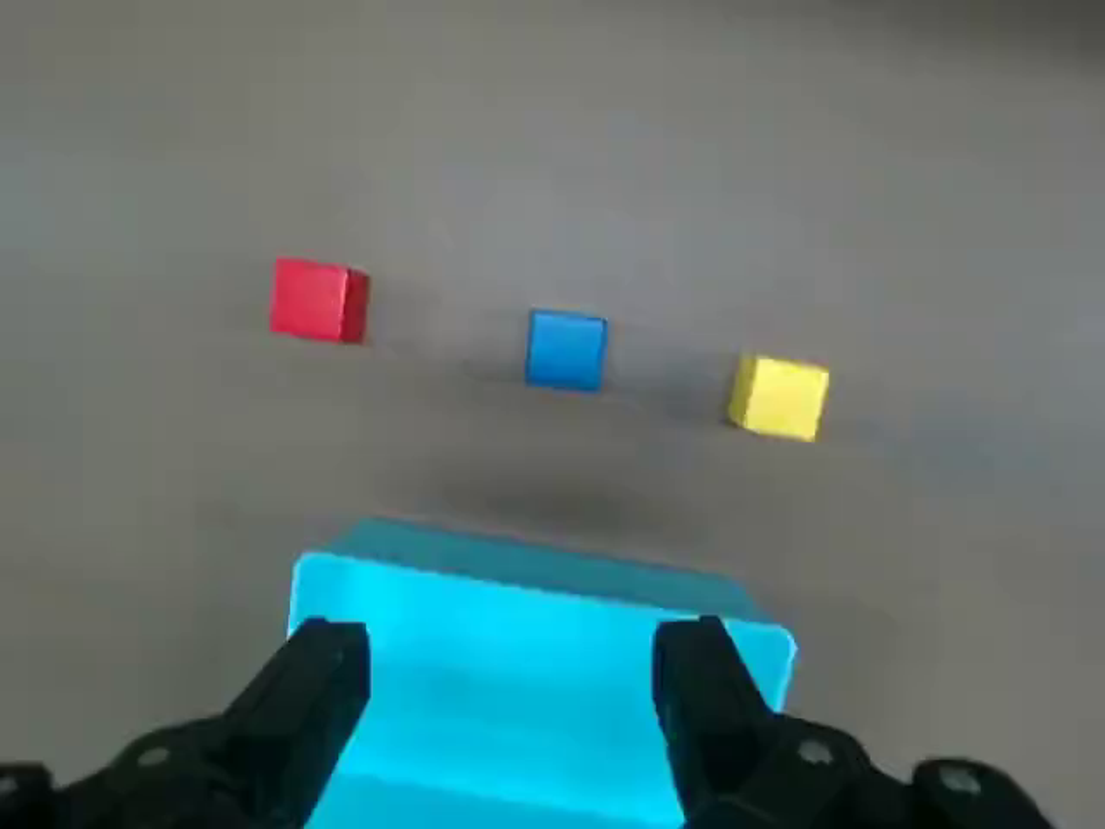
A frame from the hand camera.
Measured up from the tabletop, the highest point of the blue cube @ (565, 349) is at 47 millimeters.
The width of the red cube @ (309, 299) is 62 millimeters.
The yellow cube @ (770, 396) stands 46 millimeters high.
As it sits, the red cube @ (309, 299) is 51 millimeters tall.
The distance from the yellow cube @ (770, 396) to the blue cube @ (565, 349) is 141 millimeters.
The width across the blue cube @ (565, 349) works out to 49 millimeters.
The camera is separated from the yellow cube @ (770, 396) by 446 millimeters.
